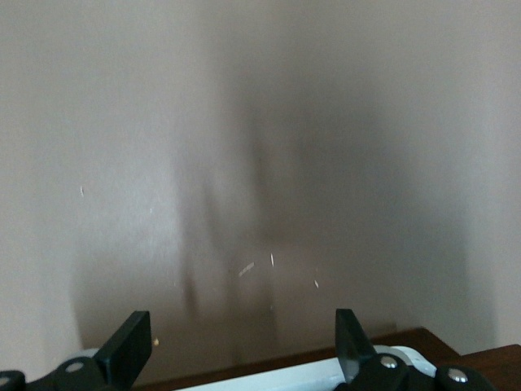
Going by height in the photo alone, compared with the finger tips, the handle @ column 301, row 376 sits lower.
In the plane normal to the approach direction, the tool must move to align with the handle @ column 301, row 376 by 3 cm to the right and 5 cm down.
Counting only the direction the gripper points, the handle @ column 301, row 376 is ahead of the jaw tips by 2 cm.
